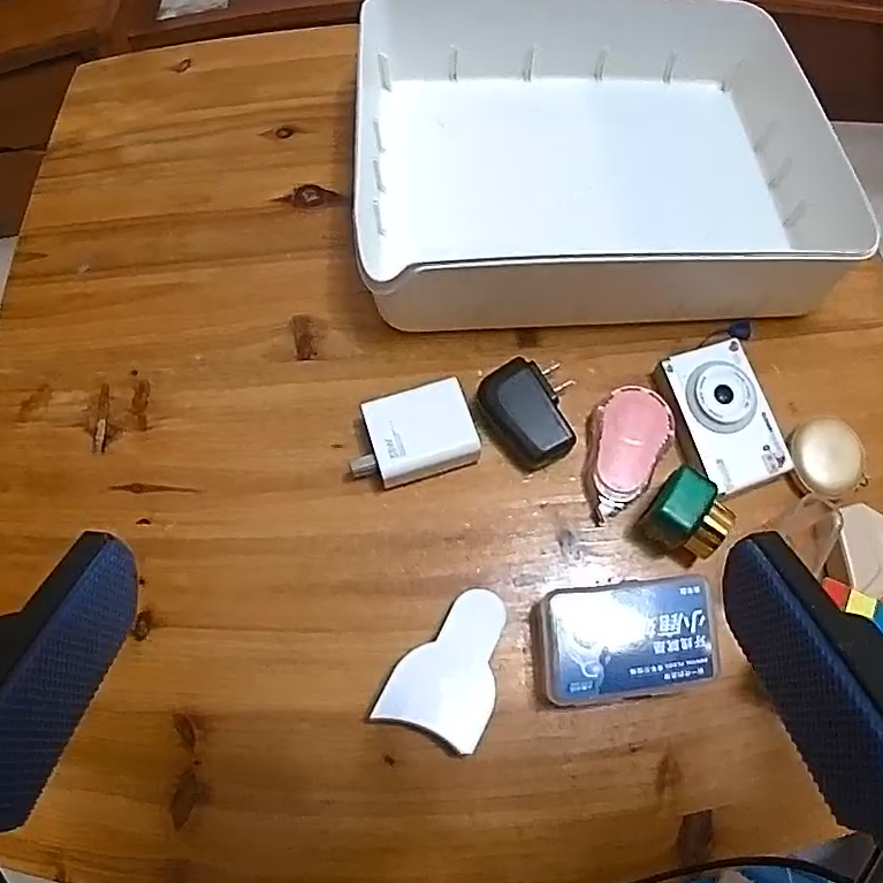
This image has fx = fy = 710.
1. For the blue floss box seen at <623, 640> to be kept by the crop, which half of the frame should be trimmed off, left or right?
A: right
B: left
B
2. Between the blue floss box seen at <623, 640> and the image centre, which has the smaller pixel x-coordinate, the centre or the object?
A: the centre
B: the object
A
